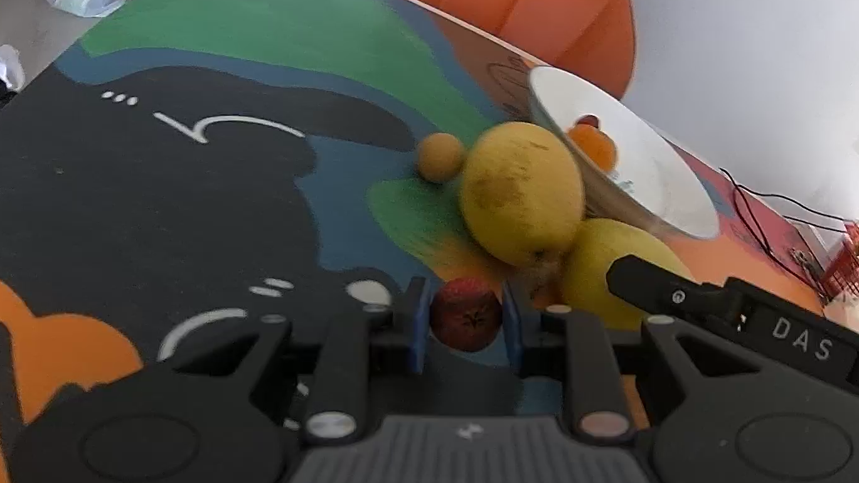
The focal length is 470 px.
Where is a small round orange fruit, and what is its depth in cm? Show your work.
Position in the image: (438, 156)
Endpoints: (440, 132), (440, 183)
Size in pixels = 183 - 132 = 51 px
Real size ≈ 2.7 cm
Depth = focal length · real size / size in pixels = 470 · 2.7 / 51 = 24.9 cm
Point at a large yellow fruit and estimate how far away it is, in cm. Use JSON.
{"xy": [521, 193], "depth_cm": 20.3}
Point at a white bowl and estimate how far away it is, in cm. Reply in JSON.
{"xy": [674, 187], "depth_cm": 40.6}
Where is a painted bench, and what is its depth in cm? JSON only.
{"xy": [160, 166], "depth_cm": 16.0}
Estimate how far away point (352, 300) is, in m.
0.169
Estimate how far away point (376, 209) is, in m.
0.214
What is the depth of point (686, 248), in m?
0.379
